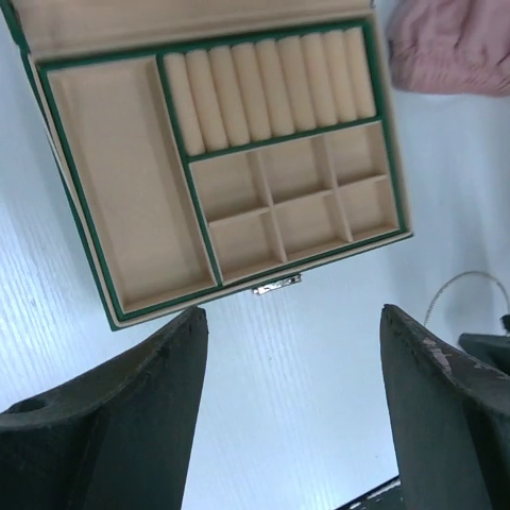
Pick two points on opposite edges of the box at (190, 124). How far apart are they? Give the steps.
Physical size ≈ 22.6 cm
Edges: (60, 164), (384, 65)
Size in pixels = √((384 − 60)² + (164 − 65)²) = 339 px
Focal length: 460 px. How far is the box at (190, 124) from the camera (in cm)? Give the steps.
Distance = focal length × physical size / size in pixels = 460 × 22.6 / 339 = 30.7 cm
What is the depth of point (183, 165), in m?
0.287
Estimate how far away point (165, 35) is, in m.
0.274
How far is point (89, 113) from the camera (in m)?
0.273
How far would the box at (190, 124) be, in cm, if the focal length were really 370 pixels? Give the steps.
Distance = focal length × physical size / size in pixels = 370 × 22.6 / 339 = 24.7 cm
